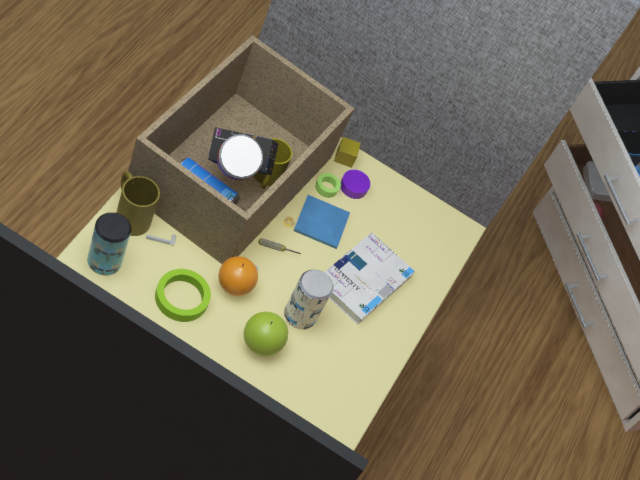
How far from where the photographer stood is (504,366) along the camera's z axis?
328.0 centimetres

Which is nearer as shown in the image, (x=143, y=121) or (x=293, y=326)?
(x=293, y=326)

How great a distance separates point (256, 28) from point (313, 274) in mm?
1557

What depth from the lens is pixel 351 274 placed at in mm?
2464

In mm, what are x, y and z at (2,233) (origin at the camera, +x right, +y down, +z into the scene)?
(-487, -10, 1908)

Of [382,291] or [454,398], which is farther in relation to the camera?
[454,398]

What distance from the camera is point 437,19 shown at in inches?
101.62

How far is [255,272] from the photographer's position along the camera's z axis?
2.36 m

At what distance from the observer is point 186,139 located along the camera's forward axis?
8.402 feet

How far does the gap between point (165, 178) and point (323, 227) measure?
1.183ft

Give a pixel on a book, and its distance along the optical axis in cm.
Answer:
[366,277], 247.0 cm

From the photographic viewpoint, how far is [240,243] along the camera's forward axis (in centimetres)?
237.4

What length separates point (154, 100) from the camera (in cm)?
344.3

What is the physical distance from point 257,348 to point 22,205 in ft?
3.61

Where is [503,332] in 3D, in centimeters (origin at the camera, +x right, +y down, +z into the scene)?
(49.2, 24.8, 334.0)

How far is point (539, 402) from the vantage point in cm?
324.8

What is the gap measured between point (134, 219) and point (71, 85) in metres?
1.15

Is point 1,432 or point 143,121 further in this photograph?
point 143,121
